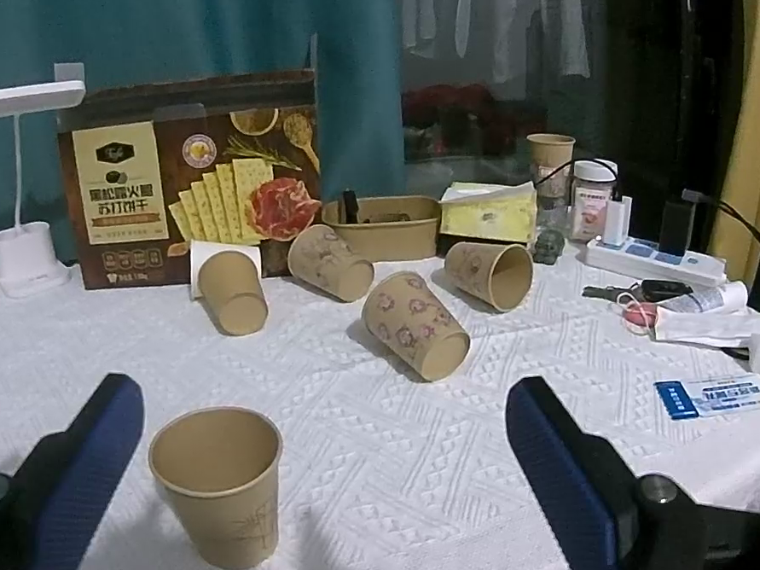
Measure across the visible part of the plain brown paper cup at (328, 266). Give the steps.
Physical span ≈ 6.2 cm
Endpoints: (313, 285), (348, 245)
Span in the image = √((348 - 313)² + (285 - 245)²) = 53 px
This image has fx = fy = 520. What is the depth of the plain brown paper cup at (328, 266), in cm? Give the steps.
Depth = focal length × physical span / span in the image = 520 × 6.2 / 53 = 60.8 cm
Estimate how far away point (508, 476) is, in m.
0.322
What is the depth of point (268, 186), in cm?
64.1
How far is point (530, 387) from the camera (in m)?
0.101
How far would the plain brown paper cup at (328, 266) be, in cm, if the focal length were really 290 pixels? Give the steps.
Depth = focal length × physical span / span in the image = 290 × 6.2 / 53 = 33.9 cm
